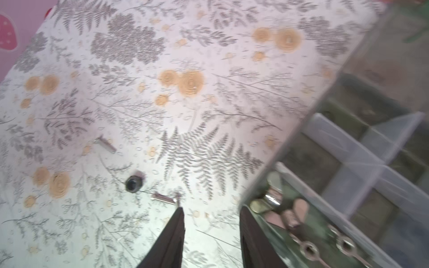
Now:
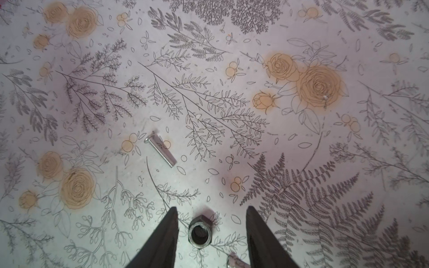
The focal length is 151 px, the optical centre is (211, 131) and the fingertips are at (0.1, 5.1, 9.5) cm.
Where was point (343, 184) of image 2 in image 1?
[211, 133]
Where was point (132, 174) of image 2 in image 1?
[91, 165]
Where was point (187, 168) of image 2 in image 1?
[123, 152]
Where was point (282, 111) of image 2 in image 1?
[172, 102]
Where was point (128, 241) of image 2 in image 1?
[94, 206]
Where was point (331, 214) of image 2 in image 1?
[206, 152]
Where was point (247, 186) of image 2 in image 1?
[159, 151]
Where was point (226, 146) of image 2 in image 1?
[144, 132]
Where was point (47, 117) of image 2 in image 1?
[35, 147]
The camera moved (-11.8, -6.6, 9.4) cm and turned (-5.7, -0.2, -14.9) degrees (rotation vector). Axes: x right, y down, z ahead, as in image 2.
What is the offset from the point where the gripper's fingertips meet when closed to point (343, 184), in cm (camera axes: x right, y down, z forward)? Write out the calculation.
Same point in image 1: (211, 133)
Lens distortion: small
Without the rotation = (211, 133) rotated by (5.7, 0.2, 14.9) degrees = (213, 118)
Shift in x = 213 - 343 = -130 px
Pixels from centre = 213 - 211 = 2 px
Depth = (focal length · move right - pixels from centre · move ahead) / shift = (151 · (-11.8) - 2 · 9.4) / (-130) = (-1781.8 - 18.8) / (-130) = -1800.6 / (-130) = 13.9 cm
Right of the camera ≈ 12.2 cm
Down from the camera ≈ 4.5 cm
From the fingertips = (right, down, depth) - fingertips = (12.2, 4.5, 13.9) - (0.1, 5.1, 9.5) = (12.1, -0.6, 4.4) cm
Is that point where the fingertips would close? no
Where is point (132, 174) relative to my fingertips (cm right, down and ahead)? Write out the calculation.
Same point in image 1: (91, 165)
Lens distortion: small
Without the rotation = (91, 165) rotated by (5.7, 0.2, 14.9) degrees = (90, 118)
Shift in y = 118 - 174 = -56 px
Pixels from centre = 118 - 131 = -13 px
Depth = (focal length · move down - pixels from centre · move ahead) / shift = (151 · (-6.6) - (-13) · 9.4) / (-56) = (-996.6 - (-122.2)) / (-56) = -874.4 / (-56) = 15.6 cm
Right of the camera ≈ -8.2 cm
Down from the camera ≈ 4.1 cm
From the fingertips = (right, down, depth) - fingertips = (-8.2, 4.1, 15.6) - (0.1, 5.1, 9.5) = (-8.3, -1.0, 6.1) cm
Is that point where the fingertips would close? no
